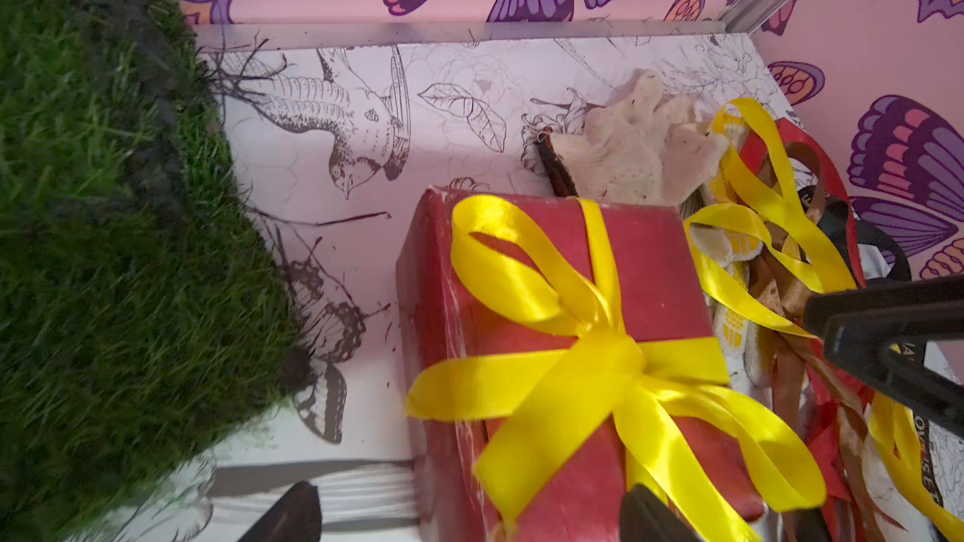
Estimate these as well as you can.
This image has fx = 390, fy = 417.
Input: Moving the dark red glossy-paper gift box at <659, 278> away from the photo's centre by pulling: which side is the puller on, right or left?
Output: Right
Input: Suppose the dark red glossy-paper gift box at <659, 278> gets nudged to the right in the picture; would it end up more centred?
Output: No
